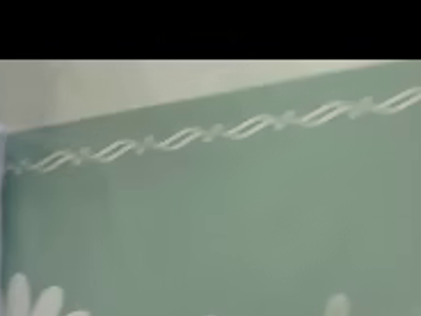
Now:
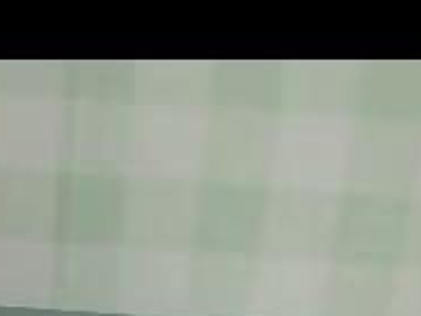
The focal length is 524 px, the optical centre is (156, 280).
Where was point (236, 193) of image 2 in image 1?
out of view
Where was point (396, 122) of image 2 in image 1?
out of view
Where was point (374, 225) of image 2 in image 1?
out of view
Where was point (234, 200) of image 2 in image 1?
out of view
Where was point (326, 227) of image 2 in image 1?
out of view
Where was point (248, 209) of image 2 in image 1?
out of view
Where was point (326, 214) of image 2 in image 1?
out of view
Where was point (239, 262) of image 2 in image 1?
out of view
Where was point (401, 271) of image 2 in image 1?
out of view
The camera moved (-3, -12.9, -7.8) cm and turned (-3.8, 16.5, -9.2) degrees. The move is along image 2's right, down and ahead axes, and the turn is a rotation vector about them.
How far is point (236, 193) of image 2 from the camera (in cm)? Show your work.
Same point in image 1: out of view, so can't triangulate
Depth by eye ≈ 31.2 cm
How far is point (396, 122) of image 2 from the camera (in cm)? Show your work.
Same point in image 1: out of view, so can't triangulate
Depth by eye ≈ 30.1 cm
